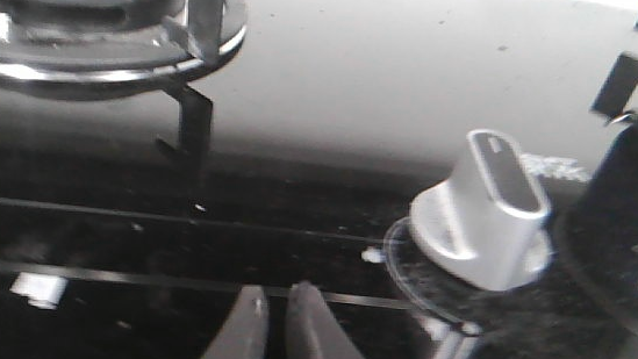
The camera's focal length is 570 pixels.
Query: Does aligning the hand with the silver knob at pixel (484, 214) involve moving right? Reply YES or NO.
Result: YES
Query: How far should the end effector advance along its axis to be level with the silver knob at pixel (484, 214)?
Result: approximately 51 millimeters
